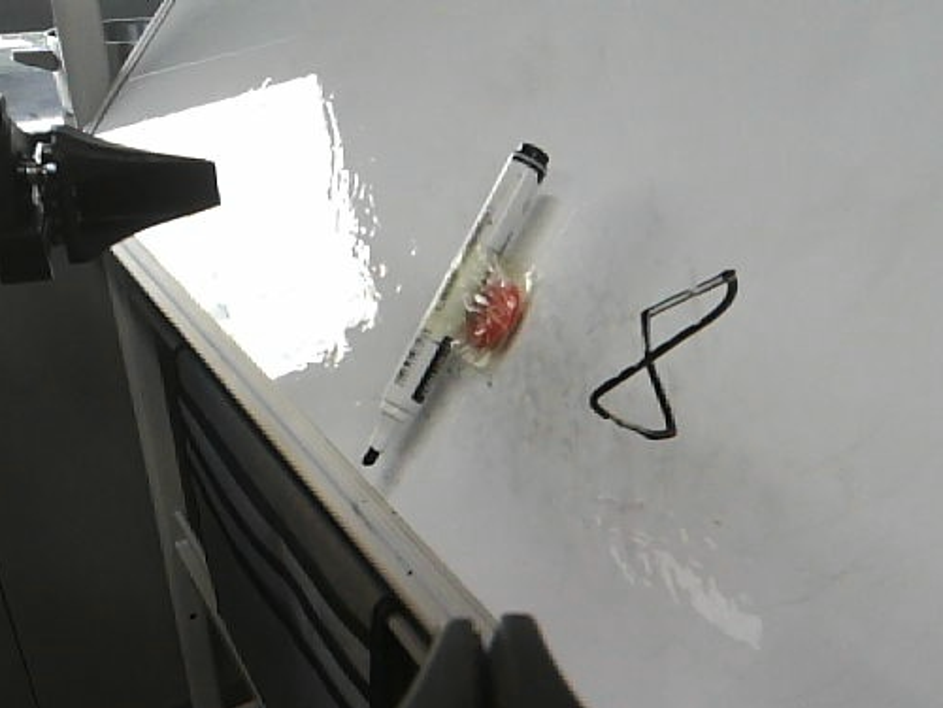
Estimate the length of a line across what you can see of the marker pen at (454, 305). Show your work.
Real size: about 13.8 cm
Edge pixels: (368, 466), (539, 148)
Size in the image = sqrt((539 - 368)^2 + (466 - 148)^2) = 361 px
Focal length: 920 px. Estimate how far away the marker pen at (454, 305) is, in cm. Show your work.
Distance = focal length * real size / size in the image = 920 * 13.8 / 361 = 35.2 cm
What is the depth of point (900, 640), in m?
0.224
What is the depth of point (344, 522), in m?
0.379
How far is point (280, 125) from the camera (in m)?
0.585
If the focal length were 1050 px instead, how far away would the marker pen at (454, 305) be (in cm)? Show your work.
Distance = focal length * real size / size in the image = 1050 * 13.8 / 361 = 40.1 cm
